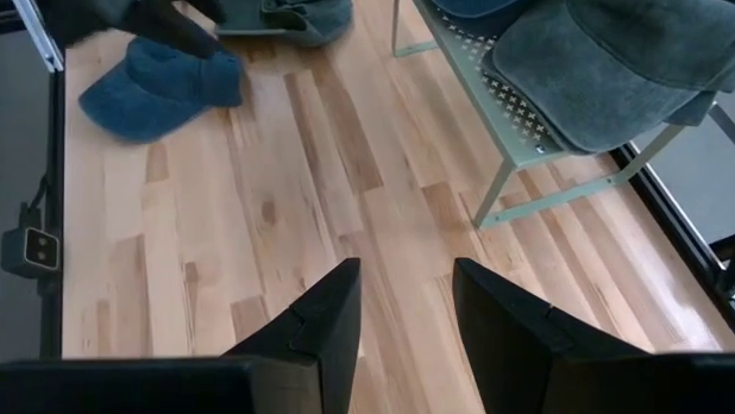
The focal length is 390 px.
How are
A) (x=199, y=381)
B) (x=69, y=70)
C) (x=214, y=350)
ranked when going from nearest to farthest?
(x=199, y=381) → (x=214, y=350) → (x=69, y=70)

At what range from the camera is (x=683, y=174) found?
1.484m

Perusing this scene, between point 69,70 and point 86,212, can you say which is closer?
point 86,212

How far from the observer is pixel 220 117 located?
561mm

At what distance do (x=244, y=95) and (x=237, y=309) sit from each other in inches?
12.41

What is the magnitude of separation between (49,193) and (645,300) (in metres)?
0.753

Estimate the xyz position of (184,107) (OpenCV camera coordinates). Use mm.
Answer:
(-256, -140, 545)

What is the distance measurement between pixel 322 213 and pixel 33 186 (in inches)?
15.03

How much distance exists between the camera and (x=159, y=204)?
0.500 meters

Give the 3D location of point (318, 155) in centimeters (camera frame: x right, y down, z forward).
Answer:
(-6.7, -7.1, 53.2)

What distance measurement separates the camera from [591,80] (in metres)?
0.319

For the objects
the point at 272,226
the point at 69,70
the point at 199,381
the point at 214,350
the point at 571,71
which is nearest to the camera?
the point at 199,381

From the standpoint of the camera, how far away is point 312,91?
0.581m

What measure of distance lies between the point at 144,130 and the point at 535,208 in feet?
1.760

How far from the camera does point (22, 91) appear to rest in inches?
22.86

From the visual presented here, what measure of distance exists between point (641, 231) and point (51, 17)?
24.17 inches

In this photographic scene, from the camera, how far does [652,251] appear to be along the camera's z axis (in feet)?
1.539

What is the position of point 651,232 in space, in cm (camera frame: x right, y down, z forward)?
(36.2, 3.3, 48.0)

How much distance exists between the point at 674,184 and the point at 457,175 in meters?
1.435

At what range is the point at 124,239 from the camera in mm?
479

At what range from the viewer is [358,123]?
55.5cm

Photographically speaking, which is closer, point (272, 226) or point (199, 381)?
point (199, 381)

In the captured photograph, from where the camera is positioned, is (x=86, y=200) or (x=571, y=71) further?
(x=86, y=200)
